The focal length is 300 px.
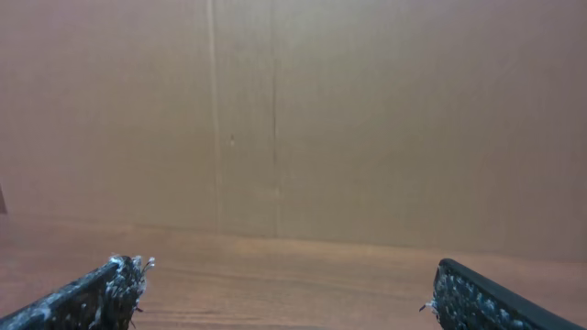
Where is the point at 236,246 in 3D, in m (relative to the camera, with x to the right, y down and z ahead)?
(-0.121, 0.183, 0.659)

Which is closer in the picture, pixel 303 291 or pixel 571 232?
pixel 303 291

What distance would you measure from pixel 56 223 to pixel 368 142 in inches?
33.00

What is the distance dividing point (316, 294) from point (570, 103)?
55.7cm

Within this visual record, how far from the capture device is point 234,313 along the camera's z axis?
45.6 cm

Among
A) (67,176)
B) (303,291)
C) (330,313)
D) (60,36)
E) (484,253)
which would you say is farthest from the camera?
(67,176)

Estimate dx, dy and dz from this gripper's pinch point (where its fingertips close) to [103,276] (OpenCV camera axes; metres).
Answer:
(-0.049, -0.006, -0.018)

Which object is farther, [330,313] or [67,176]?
[67,176]

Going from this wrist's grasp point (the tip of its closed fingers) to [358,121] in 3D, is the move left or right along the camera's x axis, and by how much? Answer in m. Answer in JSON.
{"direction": "right", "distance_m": 0.137}

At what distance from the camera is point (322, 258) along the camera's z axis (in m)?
0.606

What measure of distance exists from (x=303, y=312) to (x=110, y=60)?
683mm

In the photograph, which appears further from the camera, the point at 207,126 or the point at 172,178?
the point at 172,178

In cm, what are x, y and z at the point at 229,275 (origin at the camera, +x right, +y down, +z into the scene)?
(-11.4, 20.8, 55.2)

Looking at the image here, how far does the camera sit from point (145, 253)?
0.636m

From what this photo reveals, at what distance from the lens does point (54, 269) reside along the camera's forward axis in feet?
1.907

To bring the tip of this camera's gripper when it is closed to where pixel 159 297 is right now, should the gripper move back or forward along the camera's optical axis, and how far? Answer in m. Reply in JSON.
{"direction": "forward", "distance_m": 0.401}

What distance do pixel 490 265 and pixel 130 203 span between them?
825 millimetres

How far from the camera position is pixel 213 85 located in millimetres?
650

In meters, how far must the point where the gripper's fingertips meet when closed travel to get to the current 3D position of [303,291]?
0.449

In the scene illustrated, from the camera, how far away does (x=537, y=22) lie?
1.656 feet

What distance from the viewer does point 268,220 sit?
0.694 meters

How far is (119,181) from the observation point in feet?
2.482

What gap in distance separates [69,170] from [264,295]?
25.53 inches

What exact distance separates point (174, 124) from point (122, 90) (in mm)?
152

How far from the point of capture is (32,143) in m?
0.790

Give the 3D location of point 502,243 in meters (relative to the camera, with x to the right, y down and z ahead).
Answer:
(0.429, 0.162, 0.598)

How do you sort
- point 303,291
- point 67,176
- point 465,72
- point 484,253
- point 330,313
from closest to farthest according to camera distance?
1. point 330,313
2. point 303,291
3. point 465,72
4. point 484,253
5. point 67,176
